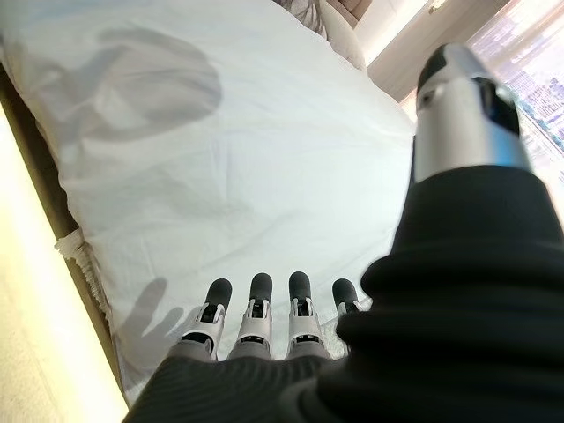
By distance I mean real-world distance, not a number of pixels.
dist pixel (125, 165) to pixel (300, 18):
119.8 centimetres
